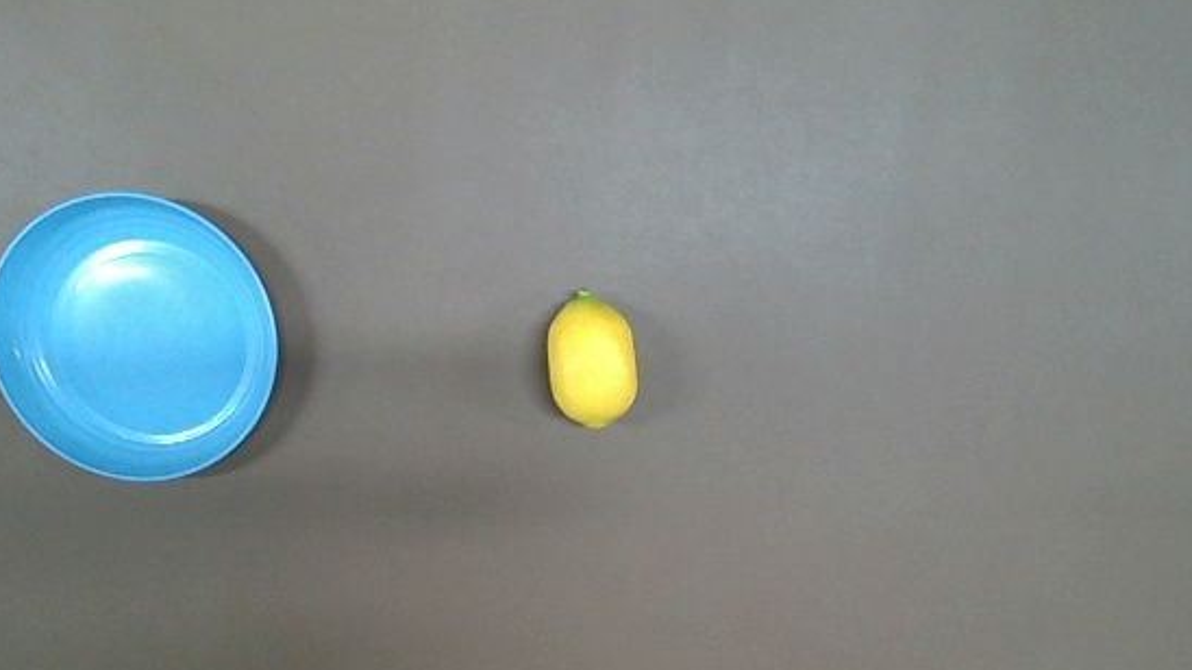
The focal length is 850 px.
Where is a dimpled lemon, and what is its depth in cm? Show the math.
Pixel: (590, 336)
Opposite edges: (592, 296), (592, 427)
Apparent size = 427 - 296 = 131 px
Physical size ≈ 8.6 cm
Distance = focal length * physical size / apparent size = 850 * 8.6 / 131 = 55.8 cm
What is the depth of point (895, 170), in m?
0.577
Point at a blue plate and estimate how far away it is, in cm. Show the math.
Pixel: (131, 331)
Opposite edges: (131, 194), (131, 479)
Apparent size = 479 - 194 = 285 px
Physical size ≈ 19.6 cm
Distance = focal length * physical size / apparent size = 850 * 19.6 / 285 = 58.5 cm
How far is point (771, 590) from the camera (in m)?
0.632
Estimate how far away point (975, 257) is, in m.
0.588
